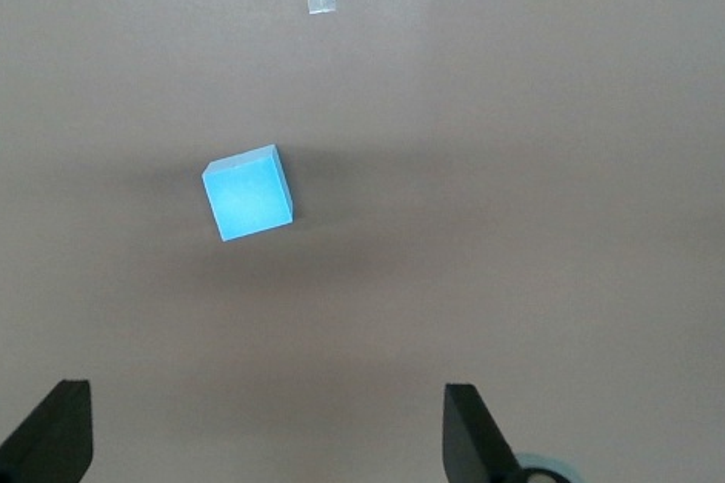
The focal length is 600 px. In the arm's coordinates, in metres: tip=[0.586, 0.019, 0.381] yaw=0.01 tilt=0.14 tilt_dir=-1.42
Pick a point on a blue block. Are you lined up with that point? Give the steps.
Blue block: pixel (247, 186)
Spot straight below the gripper: (288, 141)
Error right in the picture ~ -0.033 m
Error up in the picture ~ -0.025 m
Picture right, in the arm's axes = (cos(yaw), sin(yaw)) = (cos(0.01), sin(0.01)) = (1.000, 0.010)
Picture up, in the arm's axes = (-sin(yaw), cos(yaw)) = (-0.010, 1.000)
Move = error right * picture right + error up * picture up = -0.033 * (1.000, 0.010) + (-0.025) * (-0.010, 1.000) = (-0.033, -0.025) m
Target = tip + move = (0.586, 0.019) + (-0.033, -0.025) = (0.553, -0.006) m
Distance to move = sqrt((-0.033)**2 + (-0.025)**2) = 0.041 m
Lined up (within 0.02 m)? 0.041 >= 0.02, so no
